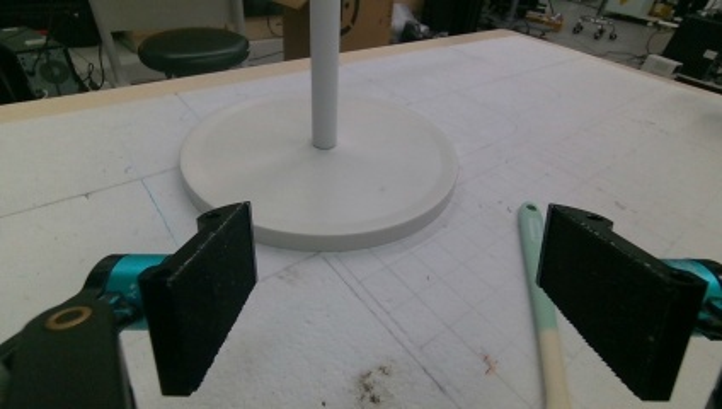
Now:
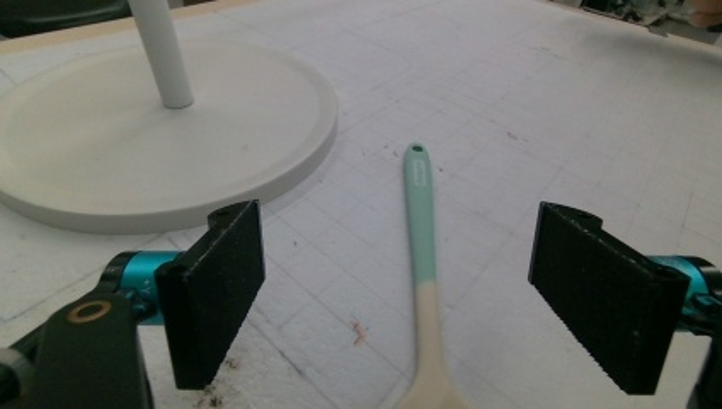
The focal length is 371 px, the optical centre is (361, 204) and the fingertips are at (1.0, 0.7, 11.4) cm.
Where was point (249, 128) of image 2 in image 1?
[384, 173]
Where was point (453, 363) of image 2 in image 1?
[577, 408]
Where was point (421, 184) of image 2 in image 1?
[537, 241]
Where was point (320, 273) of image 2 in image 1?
[452, 307]
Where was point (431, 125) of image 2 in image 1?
[540, 187]
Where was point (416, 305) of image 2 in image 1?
[540, 349]
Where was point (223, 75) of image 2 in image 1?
[358, 123]
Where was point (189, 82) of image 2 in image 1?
[337, 126]
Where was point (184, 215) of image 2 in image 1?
[335, 240]
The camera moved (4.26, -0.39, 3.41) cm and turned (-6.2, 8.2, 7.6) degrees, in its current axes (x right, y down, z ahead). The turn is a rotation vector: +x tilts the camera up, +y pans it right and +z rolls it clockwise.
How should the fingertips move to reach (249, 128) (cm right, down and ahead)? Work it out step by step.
Same point in image 1: (384, 173)
Lens distortion: small
With the camera's turn undone = (384, 173) rotated by (6.2, -8.2, -7.6) degrees = (324, 133)
Parallax in x = 324 - 249 = 75 px
Pixels from centre = 324 - 361 = -37 px
Depth = (focal length * move right - pixels from centre * move ahead) / parallax = (371 * 4.26 - (-37) * 3.41) / 75 = (1580.46 - (-126.17)) / 75 = 1706.63 / 75 = 22.8 cm
Right of the camera = (x - centre x) * depth / focal length = (249 - 361) * 22.8 / 371 = -6.9 cm
Down from the camera = (y - centre y) * depth / focal length = (128 - 204) * 22.8 / 371 = -4.7 cm
From the fingertips = (right, down, depth) - fingertips = (-6.9, -4.7, 22.8) - (1.0, 0.7, 11.4) = (-7.9, -5.4, 11.4) cm
Would closing now pinch that exact spot? no
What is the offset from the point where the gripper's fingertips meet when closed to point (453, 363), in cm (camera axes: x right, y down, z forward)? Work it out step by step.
Same point in image 1: (577, 408)
Lens distortion: small
With the camera's turn undone = (577, 408) rotated by (6.2, -8.2, -7.6) degrees = (522, 324)
Parallax in x = 522 - 453 = 69 px
Pixels from centre = 522 - 361 = 161 px
Depth = (focal length * move right - pixels from centre * move ahead) / parallax = (371 * 4.26 - 161 * 3.41) / 69 = (1580.46 - 549.01) / 69 = 1031.45 / 69 = 14.9 cm
Right of the camera = (x - centre x) * depth / focal length = (453 - 361) * 14.9 / 371 = 3.7 cm
Down from the camera = (y - centre y) * depth / focal length = (363 - 204) * 14.9 / 371 = 6.4 cm
From the fingertips = (right, down, depth) - fingertips = (3.7, 6.4, 14.9) - (1.0, 0.7, 11.4) = (2.7, 5.7, 3.5) cm
Would closing now pinch that exact spot? no
